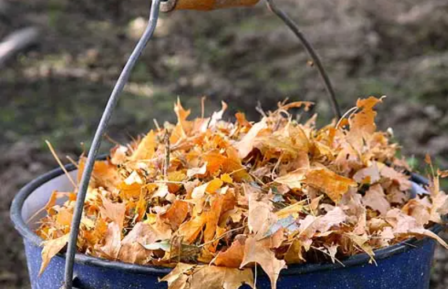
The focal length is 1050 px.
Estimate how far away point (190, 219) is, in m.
0.70
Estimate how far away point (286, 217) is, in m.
0.69
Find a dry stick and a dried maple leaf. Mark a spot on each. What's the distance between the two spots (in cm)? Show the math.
Dry stick: pixel (61, 163), depth ≈ 79.1 cm
Dried maple leaf: pixel (329, 183), depth ≈ 73.8 cm
Difference in the image plane ≈ 19.8 cm
Depth difference = 79.1 - 73.8 = 5.3 cm
Distance = √(difference in the image plane² + depth difference²) = √(19.8² + 5.3²) = 20.5 cm
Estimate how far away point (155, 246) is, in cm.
67.2
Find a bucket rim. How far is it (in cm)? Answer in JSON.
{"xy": [164, 271], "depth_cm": 65.9}
